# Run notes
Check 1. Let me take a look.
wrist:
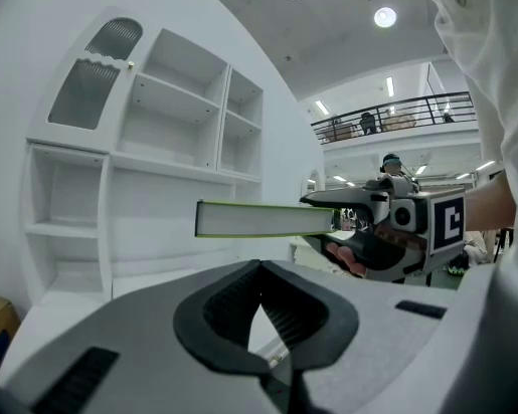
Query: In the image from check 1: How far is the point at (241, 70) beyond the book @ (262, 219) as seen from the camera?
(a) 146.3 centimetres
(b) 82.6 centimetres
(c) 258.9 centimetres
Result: b
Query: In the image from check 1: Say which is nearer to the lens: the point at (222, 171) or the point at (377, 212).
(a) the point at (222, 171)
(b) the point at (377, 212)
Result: b
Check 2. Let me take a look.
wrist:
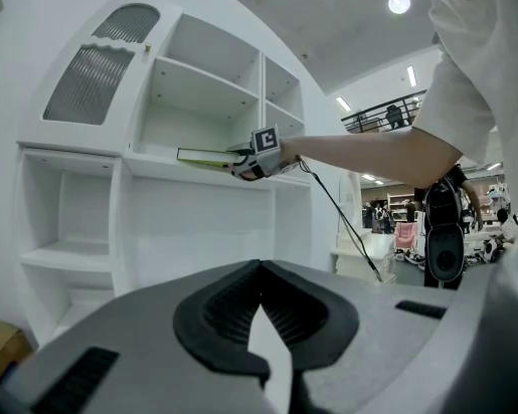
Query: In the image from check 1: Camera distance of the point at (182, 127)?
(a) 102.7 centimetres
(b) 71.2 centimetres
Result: b
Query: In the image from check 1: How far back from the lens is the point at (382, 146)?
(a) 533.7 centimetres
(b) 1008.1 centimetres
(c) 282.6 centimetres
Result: c
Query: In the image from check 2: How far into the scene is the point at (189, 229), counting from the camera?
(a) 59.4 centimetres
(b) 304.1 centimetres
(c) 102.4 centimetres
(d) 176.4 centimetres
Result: a
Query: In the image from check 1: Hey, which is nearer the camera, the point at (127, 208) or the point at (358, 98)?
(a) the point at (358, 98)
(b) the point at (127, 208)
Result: b
